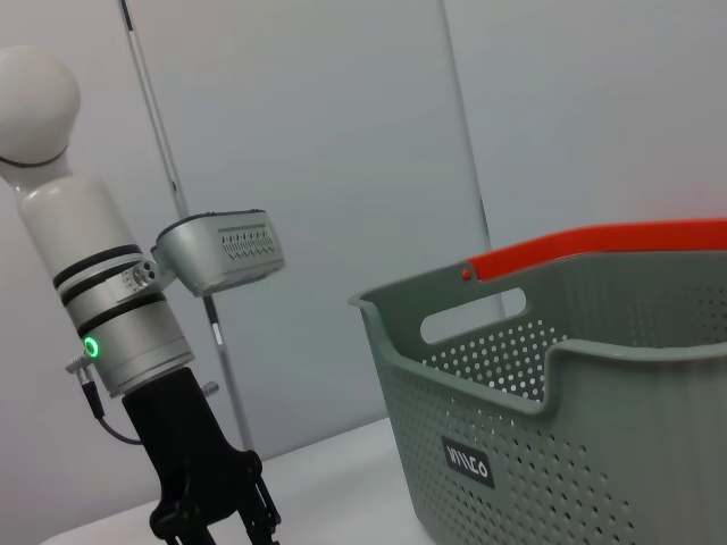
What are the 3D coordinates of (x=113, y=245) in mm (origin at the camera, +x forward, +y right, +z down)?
(473, -176, -20)

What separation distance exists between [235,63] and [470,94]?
0.898ft

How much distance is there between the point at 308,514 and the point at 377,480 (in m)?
0.08

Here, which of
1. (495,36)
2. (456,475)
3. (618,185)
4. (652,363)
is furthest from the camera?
(495,36)

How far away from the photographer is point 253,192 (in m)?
0.78

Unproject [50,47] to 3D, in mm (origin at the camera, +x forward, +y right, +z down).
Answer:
(703, -324, -231)

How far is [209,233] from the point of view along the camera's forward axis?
465mm

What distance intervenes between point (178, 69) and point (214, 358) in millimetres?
317

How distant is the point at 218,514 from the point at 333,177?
43.8 centimetres

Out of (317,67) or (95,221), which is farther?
(317,67)

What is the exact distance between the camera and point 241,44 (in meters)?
0.76

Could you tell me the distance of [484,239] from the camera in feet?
2.85

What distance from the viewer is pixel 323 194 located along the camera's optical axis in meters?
0.80

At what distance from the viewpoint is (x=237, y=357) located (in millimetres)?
785

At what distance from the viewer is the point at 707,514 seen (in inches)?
10.78

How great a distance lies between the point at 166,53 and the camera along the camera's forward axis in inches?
28.94

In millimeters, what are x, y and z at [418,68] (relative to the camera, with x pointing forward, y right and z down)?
(820, 57, -245)

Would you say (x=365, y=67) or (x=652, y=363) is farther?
(x=365, y=67)

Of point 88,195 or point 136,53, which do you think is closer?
point 88,195

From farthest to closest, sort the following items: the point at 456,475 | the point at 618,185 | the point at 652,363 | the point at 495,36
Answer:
the point at 495,36
the point at 618,185
the point at 456,475
the point at 652,363

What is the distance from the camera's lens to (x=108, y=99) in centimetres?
72.3

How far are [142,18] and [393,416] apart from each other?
0.49 m

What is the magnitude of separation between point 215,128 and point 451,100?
284 mm
